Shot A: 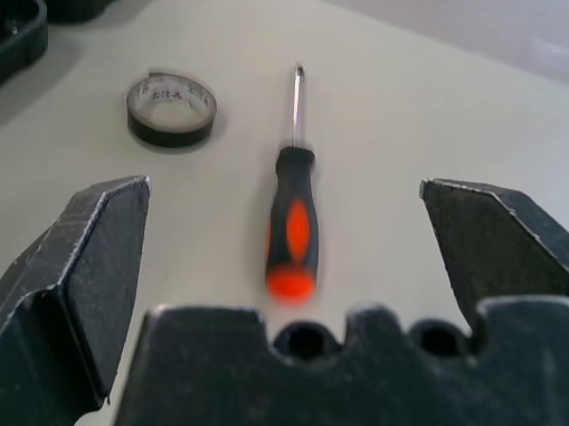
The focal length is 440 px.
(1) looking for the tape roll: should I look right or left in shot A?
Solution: left
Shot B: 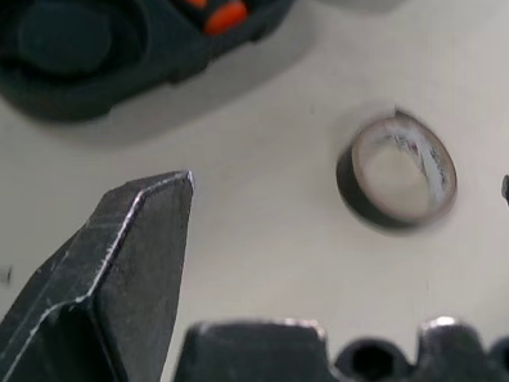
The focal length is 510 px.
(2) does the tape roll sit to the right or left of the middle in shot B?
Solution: right
